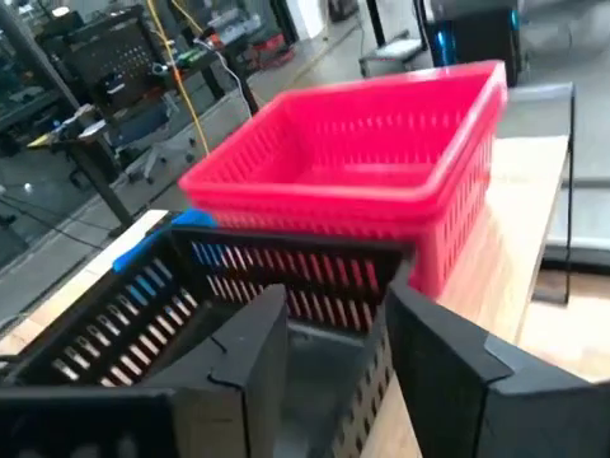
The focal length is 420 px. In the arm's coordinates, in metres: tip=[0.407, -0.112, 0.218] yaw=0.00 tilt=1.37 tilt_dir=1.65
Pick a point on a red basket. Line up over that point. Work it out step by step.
Red basket: at (357, 160)
Going straight down, the gripper lands at: (415, 452)
Error right in the picture ≈ 0.010 m (measured parallel to the ground, though from here the point appears left of the landing spot)
Error up in the picture ≈ 0.186 m
Picture right, in the arm's axes = (cos(yaw), sin(yaw)) = (cos(0.00), sin(0.00)) = (1.000, 0.000)
Picture up, in the arm's axes = (-sin(yaw), cos(yaw)) = (0.000, 1.000)
Move = error right × picture right + error up × picture up = 0.010 × (1.000, 0.000) + 0.186 × (0.000, 1.000) = (0.010, 0.186) m
New position = tip + move = (0.407, -0.112) + (0.010, 0.186) = (0.417, 0.074) m
Length of the move = √(0.010² + 0.186²) = 0.186 m
Lined up to begin with (within 0.02 m)? 0.186 ≥ 0.02, so no
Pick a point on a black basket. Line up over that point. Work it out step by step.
Black basket: at (154, 307)
Going straight down, the gripper lands at: (415, 452)
Error right in the picture ≈ -0.116 m
Error up in the picture ≈ 0.086 m
Picture right, in the arm's axes = (cos(yaw), sin(yaw)) = (cos(0.00), sin(0.00)) = (1.000, 0.000)
Picture up, in the arm's axes = (-sin(yaw), cos(yaw)) = (0.000, 1.000)
Move = error right × picture right + error up × picture up = -0.116 × (1.000, 0.000) + 0.086 × (0.000, 1.000) = (-0.116, 0.086) m
New position = tip + move = (0.407, -0.112) + (-0.116, 0.086) = (0.291, -0.026) m
Length of the move = √((-0.116)² + 0.086²) = 0.144 m
Lined up to begin with (within 0.02 m)? 0.144 ≥ 0.02, so no
